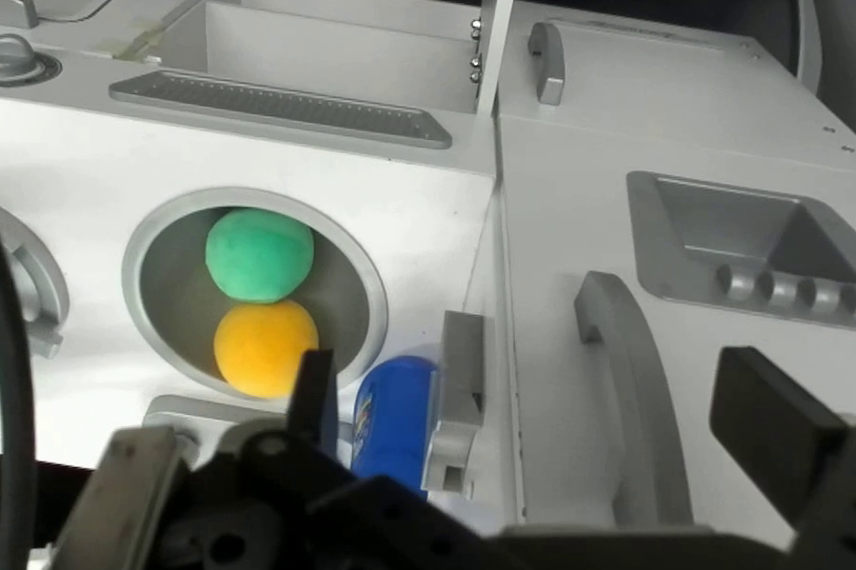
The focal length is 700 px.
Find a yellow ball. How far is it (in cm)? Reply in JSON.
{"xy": [266, 344], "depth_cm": 42.9}
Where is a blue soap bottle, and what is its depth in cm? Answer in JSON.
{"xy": [396, 416], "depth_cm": 38.1}
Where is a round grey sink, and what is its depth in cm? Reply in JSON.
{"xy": [346, 286], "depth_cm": 42.4}
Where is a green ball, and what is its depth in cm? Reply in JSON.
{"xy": [261, 256], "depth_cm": 41.5}
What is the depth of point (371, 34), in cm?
59.4
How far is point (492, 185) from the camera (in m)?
0.36
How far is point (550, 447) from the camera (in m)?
0.22
